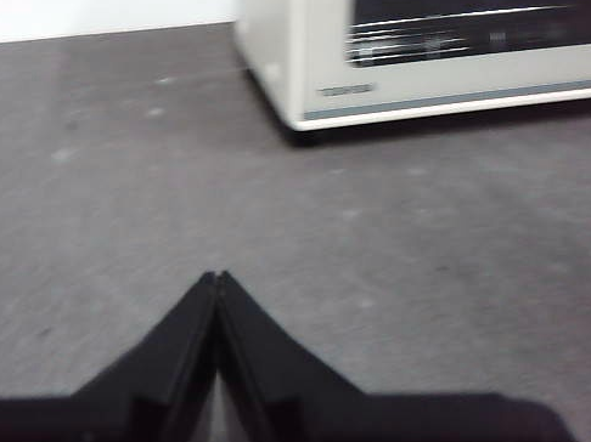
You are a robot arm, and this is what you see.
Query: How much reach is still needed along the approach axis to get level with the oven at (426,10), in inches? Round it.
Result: 11 inches
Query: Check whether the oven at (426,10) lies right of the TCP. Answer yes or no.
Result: yes
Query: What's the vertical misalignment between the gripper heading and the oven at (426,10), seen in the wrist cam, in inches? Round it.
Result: 2 inches up
